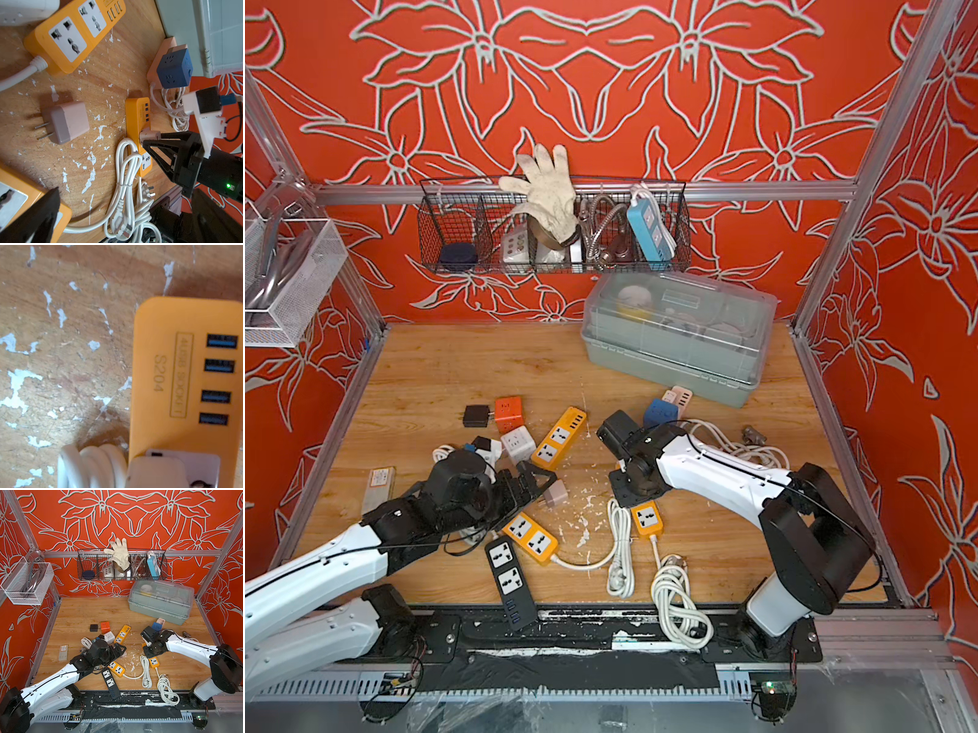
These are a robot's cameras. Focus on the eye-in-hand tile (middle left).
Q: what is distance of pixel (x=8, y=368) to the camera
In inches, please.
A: 5.5
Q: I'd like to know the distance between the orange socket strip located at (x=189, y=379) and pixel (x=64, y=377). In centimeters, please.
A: 7.4
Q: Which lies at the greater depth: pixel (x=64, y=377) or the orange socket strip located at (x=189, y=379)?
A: pixel (x=64, y=377)
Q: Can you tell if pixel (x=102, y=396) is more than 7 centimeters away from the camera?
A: yes
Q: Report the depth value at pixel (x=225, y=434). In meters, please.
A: 0.092
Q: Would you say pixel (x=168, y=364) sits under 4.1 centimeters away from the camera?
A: no
